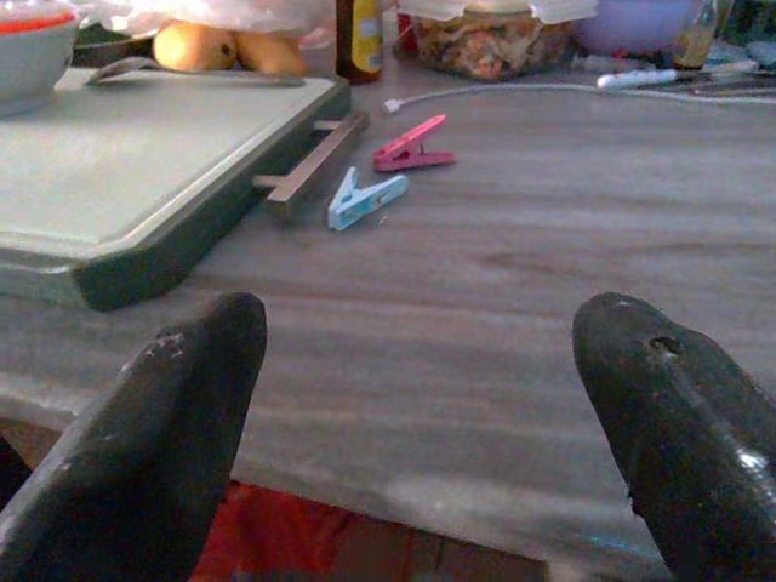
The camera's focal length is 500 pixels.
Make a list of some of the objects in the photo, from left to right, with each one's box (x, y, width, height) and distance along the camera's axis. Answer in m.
1. white bowl: [0, 21, 78, 95], 0.313 m
2. green tray: [73, 24, 80, 44], 0.427 m
3. metal spoon: [86, 57, 220, 30], 0.386 m
4. yellow mango: [153, 21, 83, 51], 0.407 m
5. yellow mango: [234, 32, 72, 44], 0.412 m
6. light blue clothespin: [327, 167, 82, 63], 0.235 m
7. brown glass bottle: [336, 0, 46, 84], 0.418 m
8. pink clothespin: [373, 114, 83, 58], 0.287 m
9. white cable: [382, 82, 394, 33], 0.376 m
10. clear food container: [399, 0, 198, 81], 0.420 m
11. purple bowl: [574, 0, 123, 55], 0.452 m
12. small glass bottle: [673, 0, 46, 70], 0.437 m

